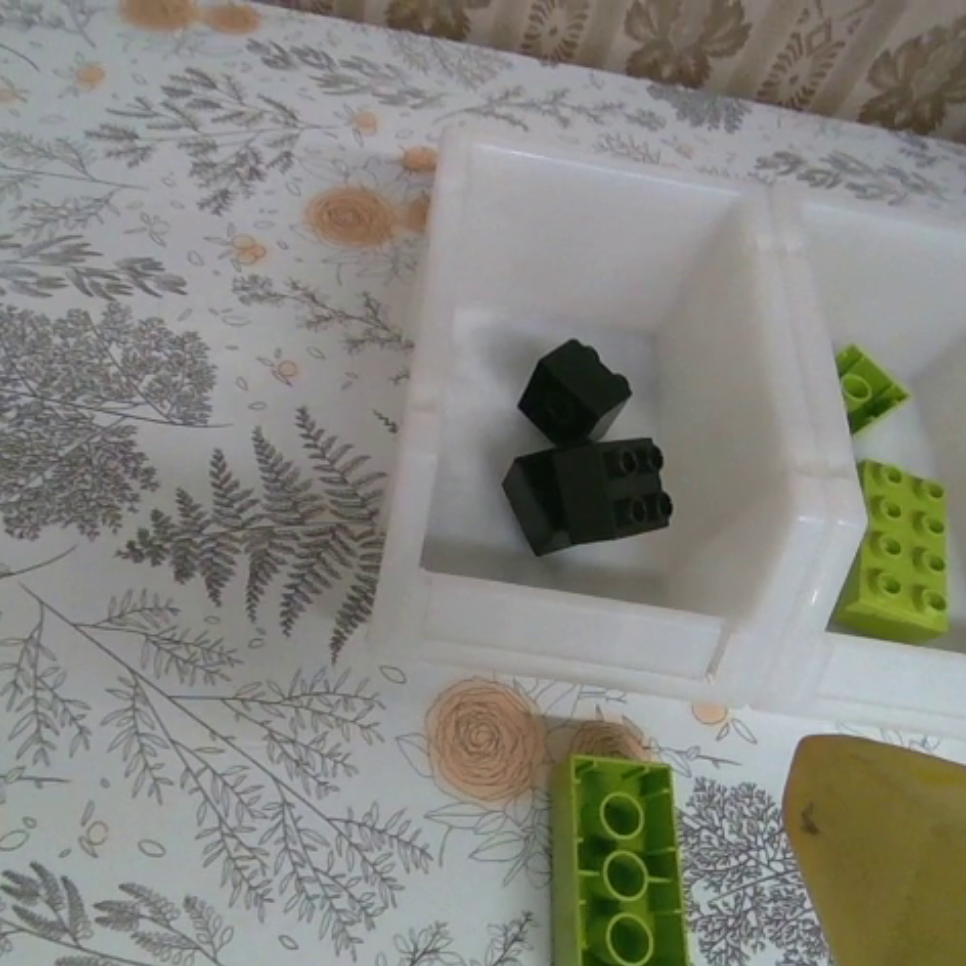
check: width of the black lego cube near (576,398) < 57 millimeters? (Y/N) Y.
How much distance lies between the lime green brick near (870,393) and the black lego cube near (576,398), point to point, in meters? It comes to 0.139 meters.
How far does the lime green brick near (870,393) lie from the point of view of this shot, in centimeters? Close to 32.9 centimeters.
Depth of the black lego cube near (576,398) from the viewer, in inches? About 11.4 inches from the camera.
